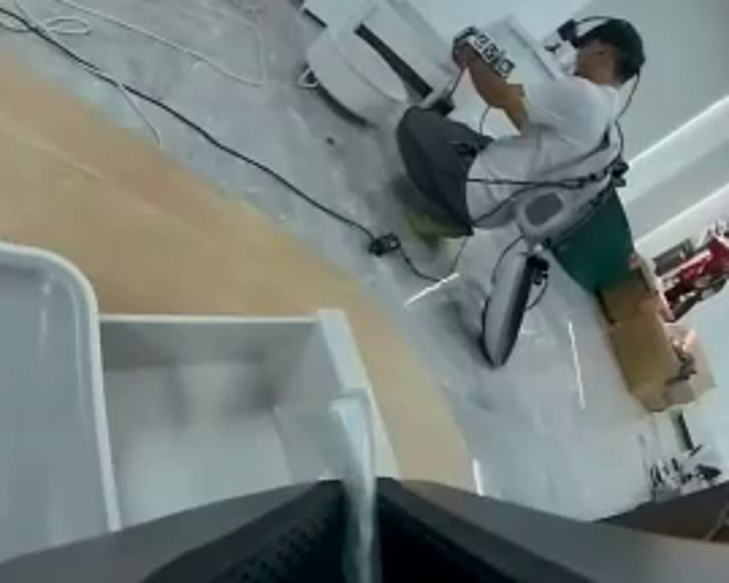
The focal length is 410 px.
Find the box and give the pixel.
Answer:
(204, 408)

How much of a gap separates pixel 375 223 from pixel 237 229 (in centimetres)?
108.3

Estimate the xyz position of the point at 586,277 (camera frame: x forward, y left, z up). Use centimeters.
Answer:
(316.0, -184.0, 11.2)

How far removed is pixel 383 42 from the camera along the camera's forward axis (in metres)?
2.256

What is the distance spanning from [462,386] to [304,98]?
3.818 ft

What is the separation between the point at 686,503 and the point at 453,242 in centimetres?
136.9

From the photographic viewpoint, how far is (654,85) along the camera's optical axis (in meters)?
2.543

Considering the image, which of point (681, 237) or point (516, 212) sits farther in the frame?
point (681, 237)

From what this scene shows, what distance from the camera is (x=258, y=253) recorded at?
0.282m

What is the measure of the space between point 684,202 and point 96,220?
463.4cm

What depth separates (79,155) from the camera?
0.211 metres

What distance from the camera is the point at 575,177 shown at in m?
1.178

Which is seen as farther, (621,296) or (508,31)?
(621,296)

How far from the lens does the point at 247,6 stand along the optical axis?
1517mm

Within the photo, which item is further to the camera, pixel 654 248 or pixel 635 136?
pixel 654 248

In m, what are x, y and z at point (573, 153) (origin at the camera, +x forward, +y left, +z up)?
(1.136, -0.635, 0.420)

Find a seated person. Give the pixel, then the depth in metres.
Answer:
(537, 153), 1.178 metres

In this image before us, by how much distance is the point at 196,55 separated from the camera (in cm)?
112.0

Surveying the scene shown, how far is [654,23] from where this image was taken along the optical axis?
216.7 centimetres

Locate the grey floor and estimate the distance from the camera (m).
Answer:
(120,71), 0.878 m
